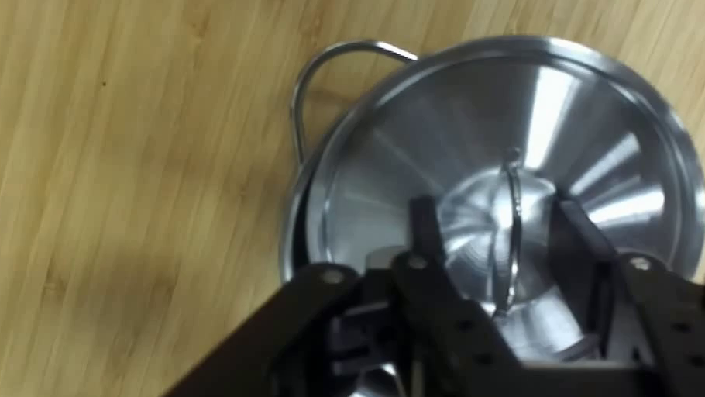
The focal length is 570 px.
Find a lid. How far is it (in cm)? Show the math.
Position in the image: (519, 117)
Endpoints: (352, 109), (695, 267)
Span in the image = √((695 - 352)² + (267 - 109)²) = 378 px
Real span ≈ 11.6 cm
Depth = focal length · real span / span in the image = 570 · 11.6 / 378 = 17.5 cm
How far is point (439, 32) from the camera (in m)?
0.215
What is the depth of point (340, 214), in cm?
16.9
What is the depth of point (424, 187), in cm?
16.8
